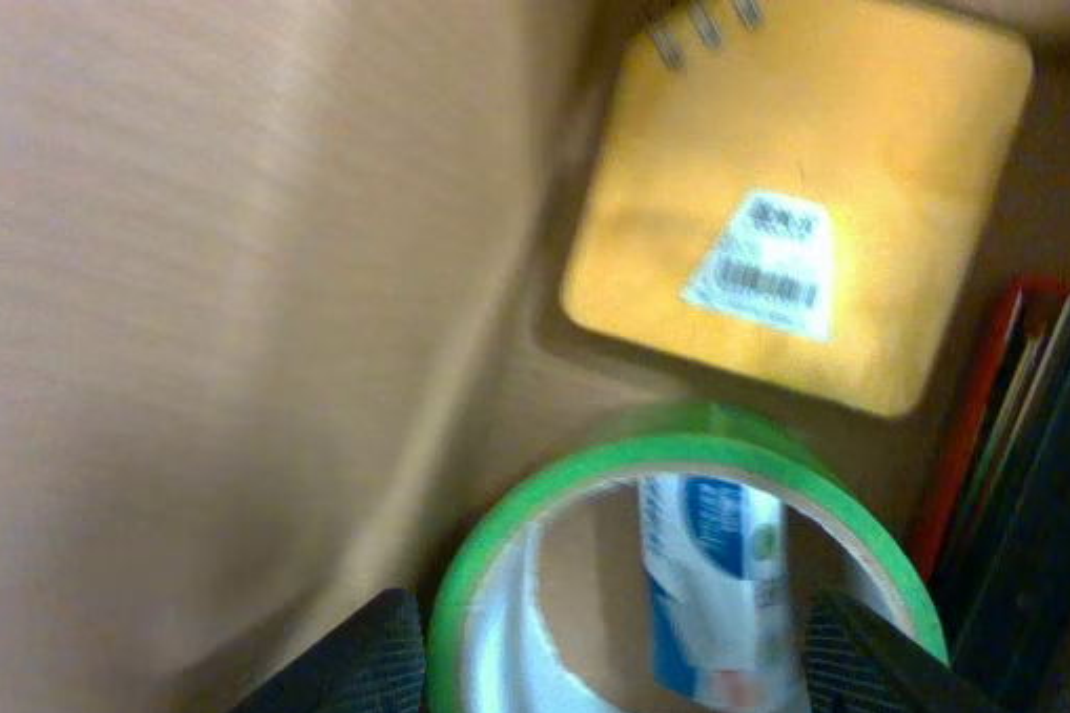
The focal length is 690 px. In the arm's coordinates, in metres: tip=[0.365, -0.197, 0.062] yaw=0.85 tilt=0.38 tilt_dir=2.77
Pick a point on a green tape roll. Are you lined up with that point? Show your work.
Green tape roll: at (688, 438)
Going straight down, the gripper lands at: (648, 520)
Gap right in the image ≈ 0.009 m
Gap up in the image ≈ 0.022 m
Image right, in the arm's axes = (cos(yaw), sin(yaw)) = (cos(0.85), sin(0.85)) = (0.660, 0.751)
Image up, in the arm's axes = (-sin(yaw), cos(yaw)) = (-0.751, 0.660)
Move = gap right × image right + gap up × image up = 0.009 × (0.660, 0.751) + 0.022 × (-0.751, 0.660) = (-0.011, 0.021) m
Goal = tip + move = (0.365, -0.197) + (-0.011, 0.021) = (0.354, -0.176) m
Length of the move = √((-0.011)² + 0.021²) = 0.024 m
Lined up (within 0.02 m)? 0.024 ≥ 0.02, so no
